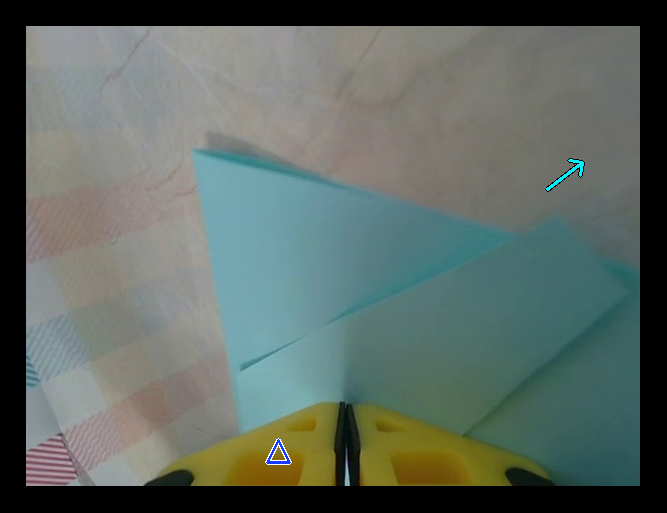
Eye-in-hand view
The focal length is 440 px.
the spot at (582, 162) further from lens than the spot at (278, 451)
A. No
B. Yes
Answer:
A
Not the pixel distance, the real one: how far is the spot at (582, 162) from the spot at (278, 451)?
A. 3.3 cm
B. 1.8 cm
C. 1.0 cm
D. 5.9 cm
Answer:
D
